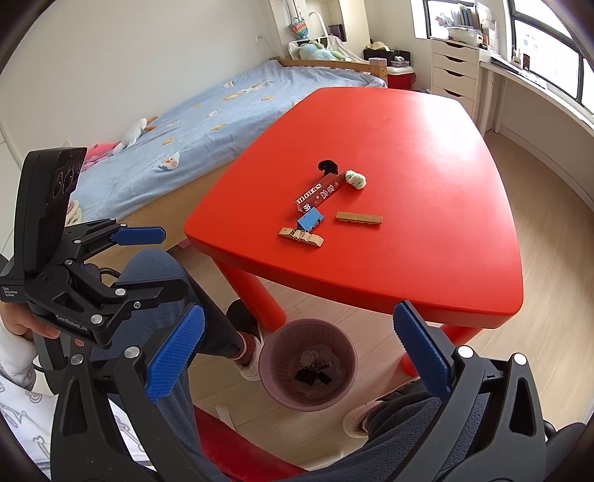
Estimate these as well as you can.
Please tell me the depth of pixel <238, 112> as seen from the camera. (Unit: millimeters)
867 millimetres

Compute the depth difference, pixel <236, 111> minus pixel <154, 320>. (Unit: millimeters)
665 millimetres

Hey, which is nearer the camera, pixel <224, 248> or pixel <400, 308>?
pixel <400, 308>

I want the one farther from the camera, pixel <255, 284> or pixel <467, 172>.
pixel <255, 284>

